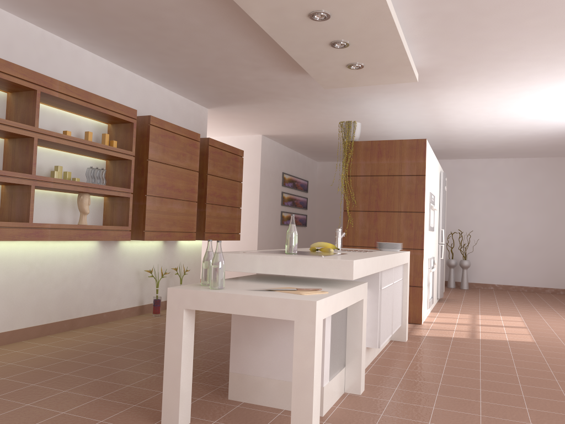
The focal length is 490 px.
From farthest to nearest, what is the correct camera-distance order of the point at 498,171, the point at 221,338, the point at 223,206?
the point at 498,171
the point at 223,206
the point at 221,338

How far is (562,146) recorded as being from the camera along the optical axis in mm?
7982

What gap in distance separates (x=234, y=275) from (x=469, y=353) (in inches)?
183

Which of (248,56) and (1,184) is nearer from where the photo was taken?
(1,184)

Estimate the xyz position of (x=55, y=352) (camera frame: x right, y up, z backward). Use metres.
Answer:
(-1.64, -1.01, -3.53)

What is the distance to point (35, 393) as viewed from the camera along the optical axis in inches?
105

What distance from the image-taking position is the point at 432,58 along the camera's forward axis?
4.30 meters

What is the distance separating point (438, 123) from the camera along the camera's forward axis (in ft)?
22.0

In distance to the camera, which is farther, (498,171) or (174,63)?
(498,171)

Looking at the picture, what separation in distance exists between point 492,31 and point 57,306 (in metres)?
4.13

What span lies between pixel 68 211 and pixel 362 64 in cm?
277

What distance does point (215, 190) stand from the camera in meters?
5.85

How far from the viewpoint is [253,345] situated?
2.65m

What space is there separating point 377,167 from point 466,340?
2044 millimetres

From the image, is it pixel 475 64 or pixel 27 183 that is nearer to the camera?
pixel 27 183

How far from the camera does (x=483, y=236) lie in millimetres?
9402

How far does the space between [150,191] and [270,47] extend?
176cm

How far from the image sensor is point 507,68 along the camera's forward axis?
176 inches

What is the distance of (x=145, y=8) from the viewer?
139 inches

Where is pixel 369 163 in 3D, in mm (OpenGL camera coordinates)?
(986, 545, -5519)

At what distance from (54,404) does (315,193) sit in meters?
8.44

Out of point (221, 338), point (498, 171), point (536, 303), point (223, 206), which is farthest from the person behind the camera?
point (498, 171)

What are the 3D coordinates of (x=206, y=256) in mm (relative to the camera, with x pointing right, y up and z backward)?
(-381, -222, -2442)
